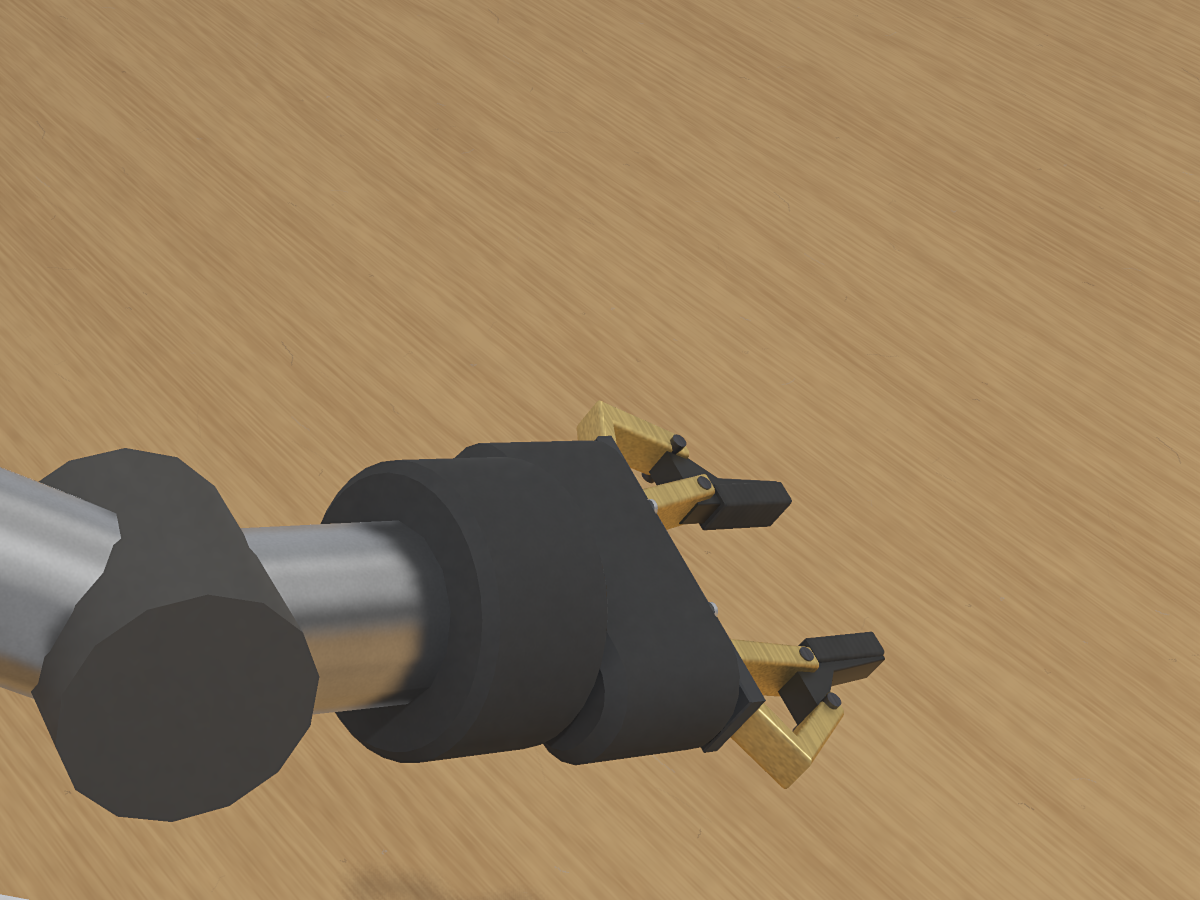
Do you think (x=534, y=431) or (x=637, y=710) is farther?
(x=534, y=431)

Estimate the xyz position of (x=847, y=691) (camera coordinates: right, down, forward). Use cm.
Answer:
(11.5, 11.2, 126.2)

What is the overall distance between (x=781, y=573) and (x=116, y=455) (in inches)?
29.66

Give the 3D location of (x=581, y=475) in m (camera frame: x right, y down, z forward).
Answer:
(-0.005, 0.007, 0.705)

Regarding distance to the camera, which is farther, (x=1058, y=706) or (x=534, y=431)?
(x=534, y=431)

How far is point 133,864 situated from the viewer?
115.8 centimetres

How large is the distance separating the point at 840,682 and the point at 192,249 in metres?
0.954

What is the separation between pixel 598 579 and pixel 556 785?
1.832 ft

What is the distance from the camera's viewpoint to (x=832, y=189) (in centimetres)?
169.9

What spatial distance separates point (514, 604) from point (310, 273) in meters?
0.988

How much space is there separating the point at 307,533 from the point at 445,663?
46 millimetres

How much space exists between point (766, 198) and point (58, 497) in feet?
3.715

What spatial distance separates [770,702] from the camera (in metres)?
1.255

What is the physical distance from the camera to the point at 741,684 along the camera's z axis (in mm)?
697

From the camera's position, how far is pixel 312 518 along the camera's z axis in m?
1.383

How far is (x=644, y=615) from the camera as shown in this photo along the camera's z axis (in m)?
0.681

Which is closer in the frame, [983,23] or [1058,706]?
[1058,706]

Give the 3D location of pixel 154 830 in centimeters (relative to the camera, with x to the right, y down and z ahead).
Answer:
(-19.3, 16.5, 117.7)

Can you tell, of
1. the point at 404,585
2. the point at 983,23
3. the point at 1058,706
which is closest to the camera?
the point at 404,585

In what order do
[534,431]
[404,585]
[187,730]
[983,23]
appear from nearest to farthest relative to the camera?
1. [187,730]
2. [404,585]
3. [534,431]
4. [983,23]

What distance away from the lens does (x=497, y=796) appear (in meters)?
1.197

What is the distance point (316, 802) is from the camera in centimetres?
119.3

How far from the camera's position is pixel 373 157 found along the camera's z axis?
1736mm
